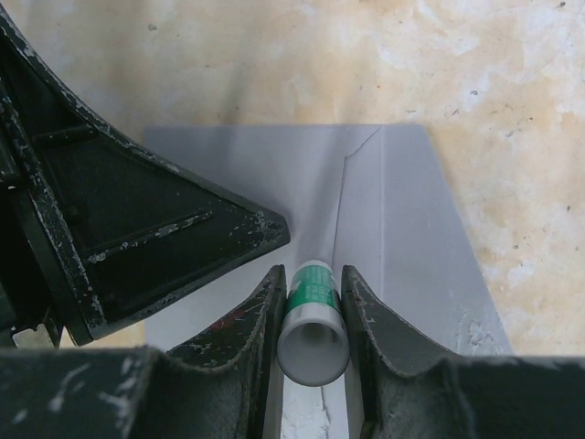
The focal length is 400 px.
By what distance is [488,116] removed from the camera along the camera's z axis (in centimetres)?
17.0

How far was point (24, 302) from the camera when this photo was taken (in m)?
0.111

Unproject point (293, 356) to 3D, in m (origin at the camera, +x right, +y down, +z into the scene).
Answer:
(0.001, 0.038, 0.109)

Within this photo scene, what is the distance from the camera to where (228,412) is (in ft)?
0.178

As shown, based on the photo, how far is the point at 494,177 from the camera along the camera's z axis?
0.169 m

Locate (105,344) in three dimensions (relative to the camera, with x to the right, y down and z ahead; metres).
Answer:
(-0.088, 0.059, 0.194)

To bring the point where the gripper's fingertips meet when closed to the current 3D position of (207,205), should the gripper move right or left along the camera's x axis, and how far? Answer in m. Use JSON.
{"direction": "left", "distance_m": 0.041}

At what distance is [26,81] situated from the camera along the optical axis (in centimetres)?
11.9

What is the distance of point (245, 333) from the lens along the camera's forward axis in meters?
0.086

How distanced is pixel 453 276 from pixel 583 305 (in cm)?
5.9

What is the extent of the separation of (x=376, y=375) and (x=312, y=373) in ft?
0.149

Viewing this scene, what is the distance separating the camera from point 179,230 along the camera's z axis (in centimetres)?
14.8

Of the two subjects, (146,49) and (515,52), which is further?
(146,49)

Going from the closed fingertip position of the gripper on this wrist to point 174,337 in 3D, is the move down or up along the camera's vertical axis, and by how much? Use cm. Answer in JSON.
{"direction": "down", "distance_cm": 3.4}

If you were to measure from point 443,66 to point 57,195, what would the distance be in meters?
0.159

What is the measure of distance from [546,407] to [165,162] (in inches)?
5.25

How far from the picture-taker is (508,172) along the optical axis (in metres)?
0.168

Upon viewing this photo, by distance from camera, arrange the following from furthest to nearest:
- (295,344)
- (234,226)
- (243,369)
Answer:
1. (234,226)
2. (295,344)
3. (243,369)

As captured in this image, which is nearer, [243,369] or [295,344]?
[243,369]

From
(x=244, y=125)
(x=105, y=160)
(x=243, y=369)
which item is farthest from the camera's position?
(x=244, y=125)

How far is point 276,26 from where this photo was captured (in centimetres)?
18.4

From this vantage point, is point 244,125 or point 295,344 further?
point 244,125

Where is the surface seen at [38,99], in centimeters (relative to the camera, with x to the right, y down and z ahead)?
(-7.3, -3.5, 12.1)

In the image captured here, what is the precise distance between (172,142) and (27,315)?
101mm

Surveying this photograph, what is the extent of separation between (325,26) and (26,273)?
0.497 feet

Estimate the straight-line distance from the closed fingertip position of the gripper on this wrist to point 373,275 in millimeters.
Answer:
38

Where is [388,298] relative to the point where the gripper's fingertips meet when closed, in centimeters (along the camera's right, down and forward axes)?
(3.4, 1.4, 2.5)
